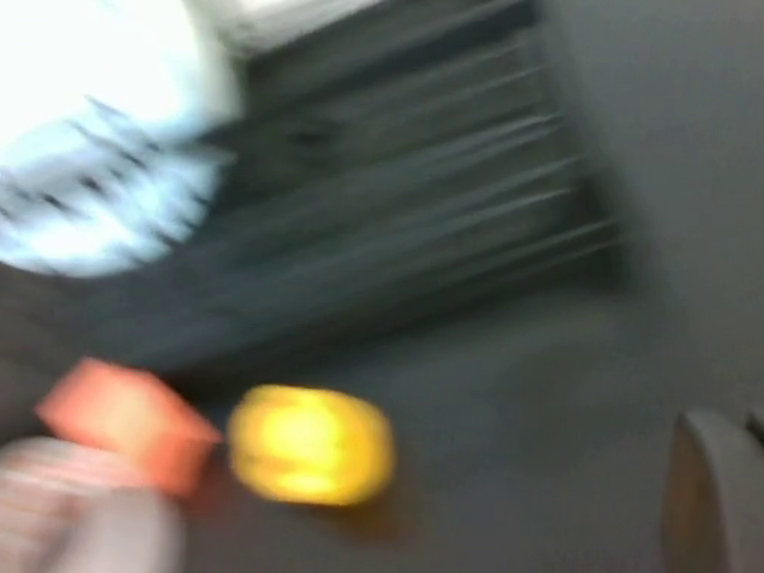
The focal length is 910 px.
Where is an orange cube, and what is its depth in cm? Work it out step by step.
Position in the image: (107, 407)
Endpoints: (114, 451), (154, 377)
Span in pixels = √((154 - 114)² + (451 - 377)²) = 84 px
Actual span ≈ 4.0 cm
Depth = focal length × actual span / span in pixels = 910 × 4.0 / 84 = 43.3 cm
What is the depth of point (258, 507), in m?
0.403
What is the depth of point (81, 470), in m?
0.455
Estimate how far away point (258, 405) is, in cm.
40.3
